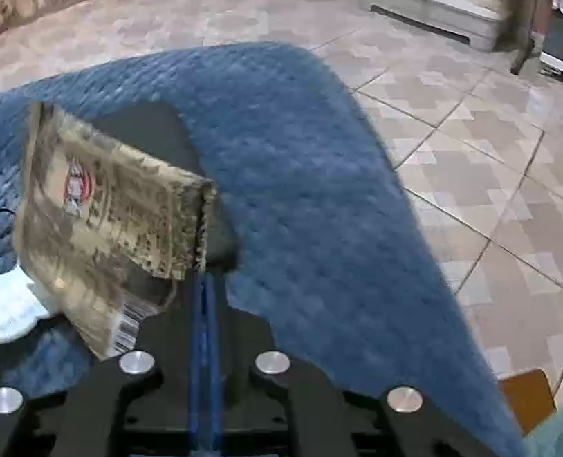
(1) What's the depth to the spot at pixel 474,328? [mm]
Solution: ~761 millimetres
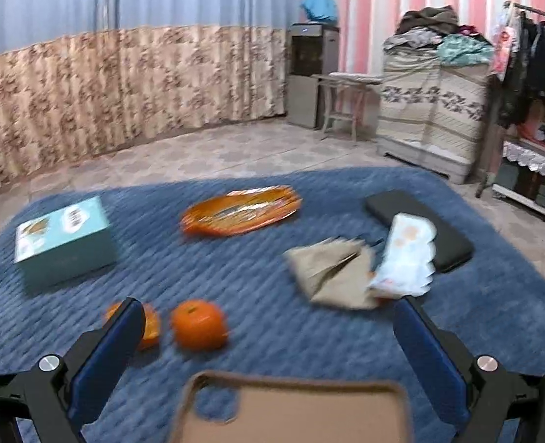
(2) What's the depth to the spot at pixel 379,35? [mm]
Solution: ~2222 millimetres
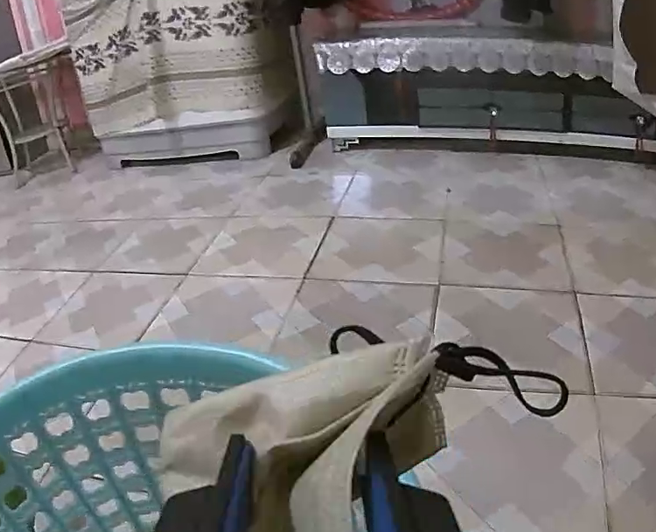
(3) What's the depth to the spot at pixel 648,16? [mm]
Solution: ~1175 millimetres
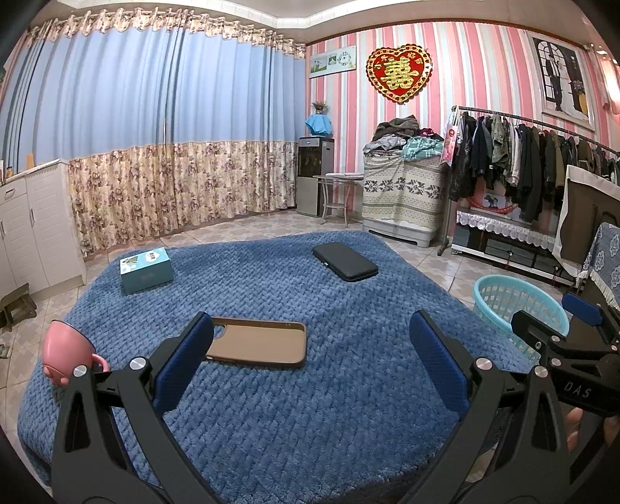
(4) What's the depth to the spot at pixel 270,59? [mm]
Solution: ~2398 millimetres
